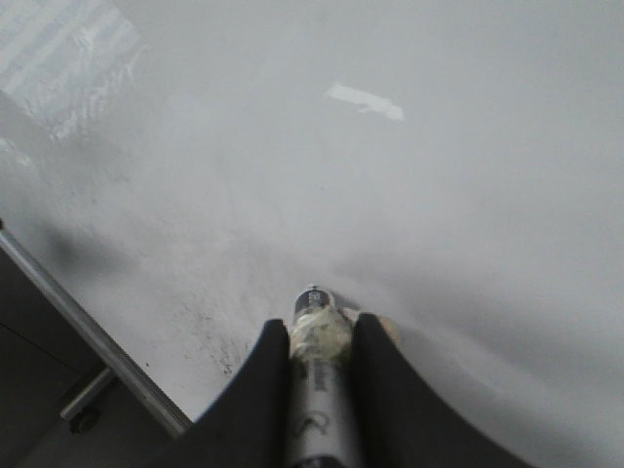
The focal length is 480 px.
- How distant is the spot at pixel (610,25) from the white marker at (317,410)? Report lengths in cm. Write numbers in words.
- fourteen centimetres
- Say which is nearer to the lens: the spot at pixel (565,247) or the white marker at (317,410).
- the white marker at (317,410)
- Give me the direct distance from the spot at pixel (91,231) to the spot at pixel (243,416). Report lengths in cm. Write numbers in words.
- thirty-one centimetres
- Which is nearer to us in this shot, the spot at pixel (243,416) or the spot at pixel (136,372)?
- the spot at pixel (243,416)
